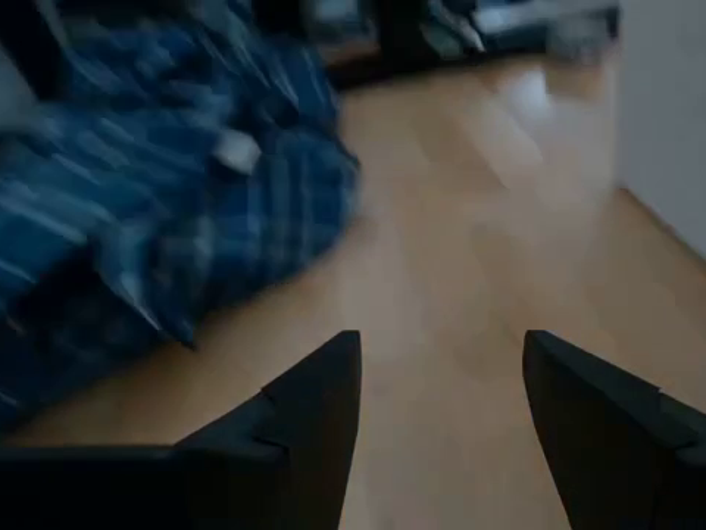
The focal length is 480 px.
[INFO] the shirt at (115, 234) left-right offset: Left 14 cm.
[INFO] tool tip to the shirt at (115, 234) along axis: 11 cm.
